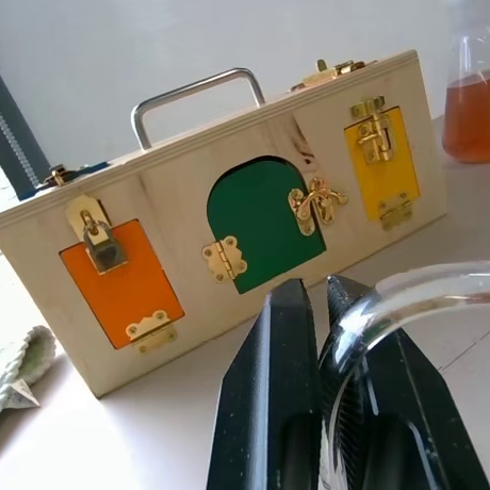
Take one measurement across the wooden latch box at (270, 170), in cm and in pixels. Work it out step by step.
True size ≈ 29.8 cm
Edges: (32, 297), (423, 90)
Size in the image = √((423 − 32)² + (297 − 90)²) = 442 px
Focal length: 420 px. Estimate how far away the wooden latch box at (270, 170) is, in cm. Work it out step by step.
Distance = focal length × true size / size in the image = 420 × 29.8 / 442 = 28.3 cm
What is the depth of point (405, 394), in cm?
6.2
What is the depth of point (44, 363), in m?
0.324
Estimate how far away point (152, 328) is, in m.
0.272
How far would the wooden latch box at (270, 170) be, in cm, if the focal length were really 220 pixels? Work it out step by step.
Distance = focal length × true size / size in the image = 220 × 29.8 / 442 = 14.8 cm
